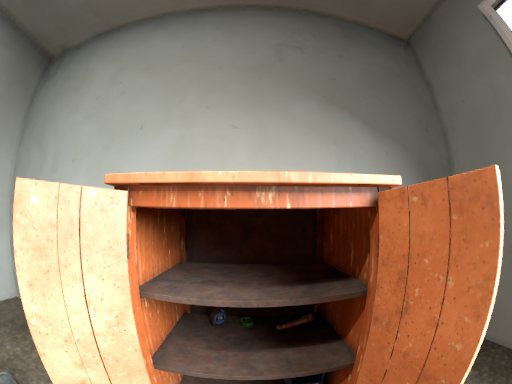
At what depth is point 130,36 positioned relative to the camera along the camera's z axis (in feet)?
3.755

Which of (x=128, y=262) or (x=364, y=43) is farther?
(x=364, y=43)

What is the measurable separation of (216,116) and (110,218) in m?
0.833

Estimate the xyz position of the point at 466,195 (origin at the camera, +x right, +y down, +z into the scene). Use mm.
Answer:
(330, 5, 198)

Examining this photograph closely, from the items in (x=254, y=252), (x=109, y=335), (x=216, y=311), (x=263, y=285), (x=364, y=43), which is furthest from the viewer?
(x=364, y=43)

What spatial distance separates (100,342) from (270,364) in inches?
19.01

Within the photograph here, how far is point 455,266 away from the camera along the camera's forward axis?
20.4 cm

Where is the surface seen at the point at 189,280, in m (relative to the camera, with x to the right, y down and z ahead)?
(-0.213, 0.283, 0.588)

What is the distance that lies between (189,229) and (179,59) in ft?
3.614

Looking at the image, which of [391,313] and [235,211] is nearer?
[391,313]

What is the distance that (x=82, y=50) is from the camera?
113.3 centimetres

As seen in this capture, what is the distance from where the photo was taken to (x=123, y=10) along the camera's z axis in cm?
98.5

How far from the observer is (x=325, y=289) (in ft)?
1.649

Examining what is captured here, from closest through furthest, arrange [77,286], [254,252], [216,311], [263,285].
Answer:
[77,286] < [263,285] < [216,311] < [254,252]

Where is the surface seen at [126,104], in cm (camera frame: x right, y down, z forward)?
(-83.6, -56.5, 105.2)

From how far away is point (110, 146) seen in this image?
1013 millimetres

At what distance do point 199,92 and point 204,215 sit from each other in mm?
716

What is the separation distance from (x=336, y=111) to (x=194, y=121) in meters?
0.821

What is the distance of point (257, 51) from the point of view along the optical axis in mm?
1127

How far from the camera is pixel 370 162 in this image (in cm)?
104.8

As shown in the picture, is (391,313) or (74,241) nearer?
(74,241)

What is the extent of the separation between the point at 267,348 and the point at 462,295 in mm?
614

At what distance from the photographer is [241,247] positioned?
0.899 meters
